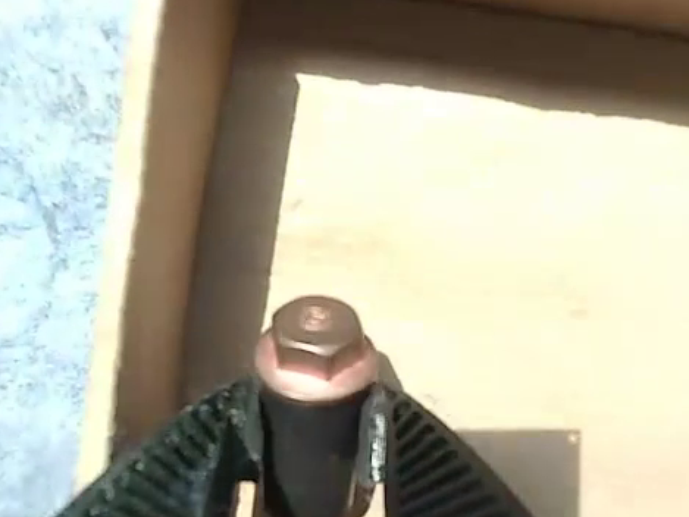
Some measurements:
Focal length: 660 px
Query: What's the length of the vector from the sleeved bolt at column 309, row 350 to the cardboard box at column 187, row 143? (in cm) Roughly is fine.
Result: approximately 4 cm
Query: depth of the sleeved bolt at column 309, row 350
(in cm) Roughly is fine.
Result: approximately 11 cm
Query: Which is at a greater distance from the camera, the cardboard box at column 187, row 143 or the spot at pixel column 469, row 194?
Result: the spot at pixel column 469, row 194
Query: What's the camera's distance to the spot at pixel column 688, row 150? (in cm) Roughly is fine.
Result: approximately 15 cm
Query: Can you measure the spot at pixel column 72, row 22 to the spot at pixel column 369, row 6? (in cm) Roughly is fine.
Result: approximately 7 cm
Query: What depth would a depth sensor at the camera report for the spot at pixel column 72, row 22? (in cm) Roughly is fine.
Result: approximately 15 cm
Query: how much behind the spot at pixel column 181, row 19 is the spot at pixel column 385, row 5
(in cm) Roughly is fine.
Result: approximately 4 cm
